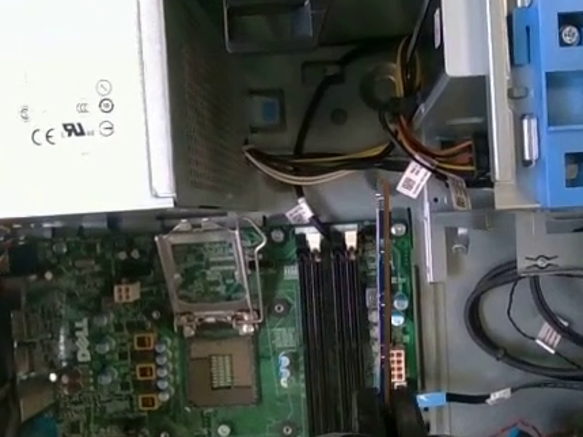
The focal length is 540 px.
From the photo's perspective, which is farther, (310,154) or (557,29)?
(310,154)

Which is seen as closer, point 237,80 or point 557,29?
point 557,29

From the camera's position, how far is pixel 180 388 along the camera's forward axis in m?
0.332

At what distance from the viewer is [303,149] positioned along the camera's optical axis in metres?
0.332

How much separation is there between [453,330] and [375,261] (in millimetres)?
68

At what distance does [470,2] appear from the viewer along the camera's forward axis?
0.562 ft

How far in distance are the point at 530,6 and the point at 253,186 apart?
0.640ft

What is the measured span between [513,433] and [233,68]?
259 mm

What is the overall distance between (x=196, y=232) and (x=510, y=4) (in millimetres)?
198

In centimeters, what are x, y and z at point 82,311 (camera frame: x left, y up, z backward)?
(12.6, -5.7, -33.8)

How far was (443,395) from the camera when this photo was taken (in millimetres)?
302

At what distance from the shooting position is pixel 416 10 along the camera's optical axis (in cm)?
25.0

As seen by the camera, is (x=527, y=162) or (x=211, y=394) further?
(x=211, y=394)

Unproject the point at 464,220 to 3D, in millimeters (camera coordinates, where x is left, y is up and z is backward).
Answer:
(-98, -1, -298)

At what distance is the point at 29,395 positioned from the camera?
335 millimetres

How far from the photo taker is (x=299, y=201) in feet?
1.054

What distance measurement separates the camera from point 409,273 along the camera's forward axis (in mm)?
316
